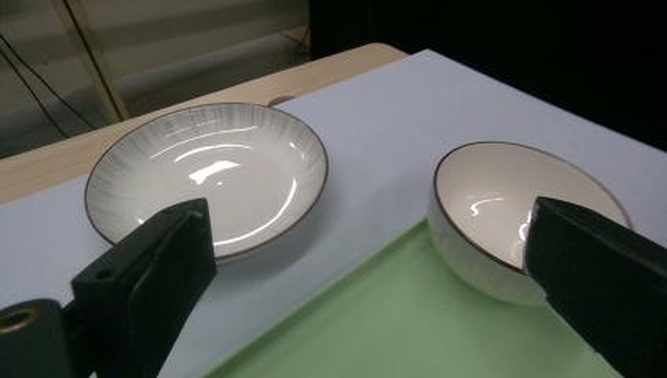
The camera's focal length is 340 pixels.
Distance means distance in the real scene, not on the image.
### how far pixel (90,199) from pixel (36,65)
122.8 centimeters

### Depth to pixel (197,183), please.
28.9 centimeters

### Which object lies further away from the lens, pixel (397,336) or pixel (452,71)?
Pixel (452,71)

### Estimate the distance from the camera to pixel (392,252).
24.6 centimeters

